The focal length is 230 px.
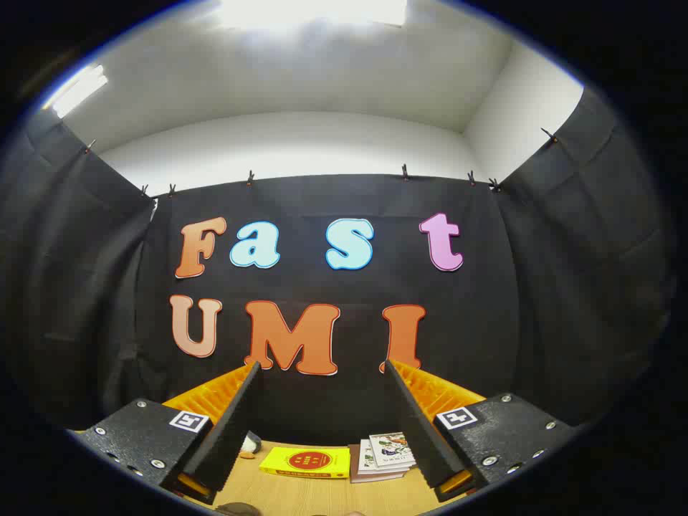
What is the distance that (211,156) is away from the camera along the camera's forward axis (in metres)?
2.19

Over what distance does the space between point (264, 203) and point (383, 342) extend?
35.31 inches

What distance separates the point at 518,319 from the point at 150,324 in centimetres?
180.4

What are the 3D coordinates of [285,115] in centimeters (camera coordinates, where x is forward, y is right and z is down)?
(244.2, -69.3, -212.4)

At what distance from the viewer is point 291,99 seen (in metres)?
2.23

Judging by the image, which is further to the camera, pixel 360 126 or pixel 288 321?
pixel 360 126

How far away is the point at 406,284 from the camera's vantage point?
894 millimetres

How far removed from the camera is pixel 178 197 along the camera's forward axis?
45.72 inches

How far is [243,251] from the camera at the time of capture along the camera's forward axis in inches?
38.39

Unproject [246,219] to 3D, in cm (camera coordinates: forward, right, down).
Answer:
(105.5, -46.9, -21.8)

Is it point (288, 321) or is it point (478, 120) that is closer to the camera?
point (288, 321)

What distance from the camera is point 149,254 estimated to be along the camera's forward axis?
998mm

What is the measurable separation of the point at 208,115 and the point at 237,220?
9.502 ft

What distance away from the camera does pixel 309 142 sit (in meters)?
2.24

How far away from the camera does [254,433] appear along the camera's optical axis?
64.9 cm

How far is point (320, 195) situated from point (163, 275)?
3.123ft

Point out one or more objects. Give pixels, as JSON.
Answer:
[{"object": "yellow book", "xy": [306, 461]}]

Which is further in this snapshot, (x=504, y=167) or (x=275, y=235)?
(x=504, y=167)
